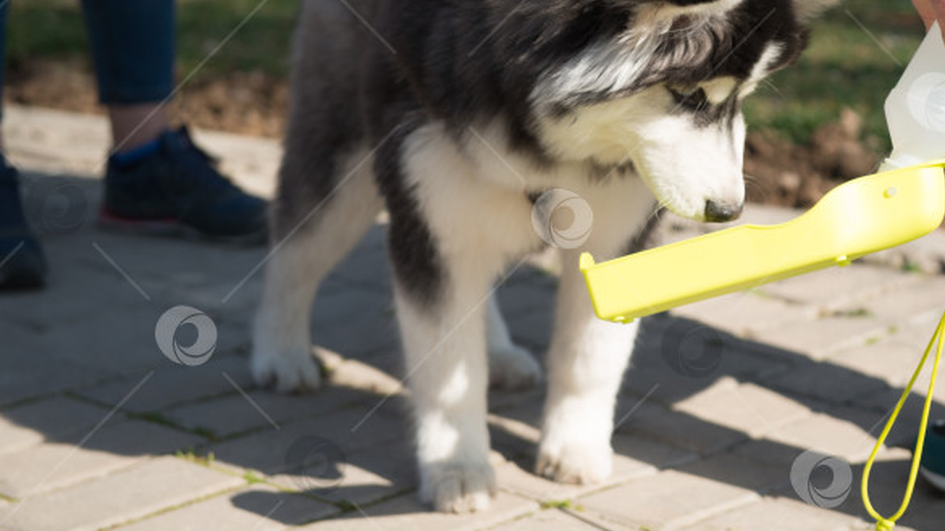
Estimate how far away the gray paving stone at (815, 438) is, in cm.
337.0
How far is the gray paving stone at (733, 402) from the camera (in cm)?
357.8
